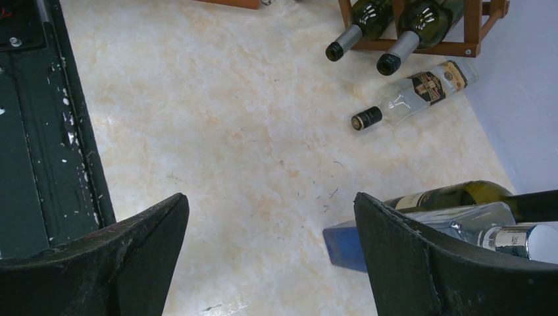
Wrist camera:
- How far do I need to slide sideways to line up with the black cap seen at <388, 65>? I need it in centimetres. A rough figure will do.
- The TCP must translate sideways to align with the black cap seen at <388, 65>, by 16 cm right.
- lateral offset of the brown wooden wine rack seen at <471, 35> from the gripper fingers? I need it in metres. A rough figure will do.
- In the left-right direction, the brown wooden wine rack seen at <471, 35> is displaced from the claw by 0.29 m right.
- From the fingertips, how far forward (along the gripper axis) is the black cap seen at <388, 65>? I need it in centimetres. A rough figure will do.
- Measured along the approach axis, the fingertips are short of the black cap seen at <388, 65> by 27 cm.
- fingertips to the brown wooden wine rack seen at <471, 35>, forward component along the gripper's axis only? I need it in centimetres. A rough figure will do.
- Along where the gripper points, the separation between its tips and the brown wooden wine rack seen at <471, 35> is 32 cm.
